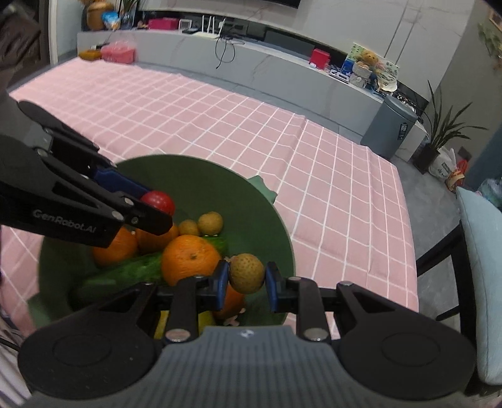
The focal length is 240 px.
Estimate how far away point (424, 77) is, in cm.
118.1
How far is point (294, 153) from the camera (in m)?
0.405
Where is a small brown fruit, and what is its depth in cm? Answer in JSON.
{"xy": [246, 273], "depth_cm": 14.4}
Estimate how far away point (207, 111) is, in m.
0.436
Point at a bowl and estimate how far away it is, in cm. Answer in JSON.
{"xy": [251, 213], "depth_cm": 21.3}
